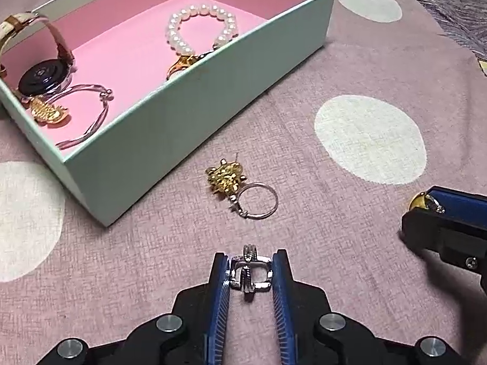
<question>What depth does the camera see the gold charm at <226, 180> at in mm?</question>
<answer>Around 150 mm</answer>
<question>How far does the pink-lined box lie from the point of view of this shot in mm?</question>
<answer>Around 229 mm</answer>
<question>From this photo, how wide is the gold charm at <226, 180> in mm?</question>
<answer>Around 17 mm</answer>
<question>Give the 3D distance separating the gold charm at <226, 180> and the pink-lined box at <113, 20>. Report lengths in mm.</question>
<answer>Around 182 mm</answer>
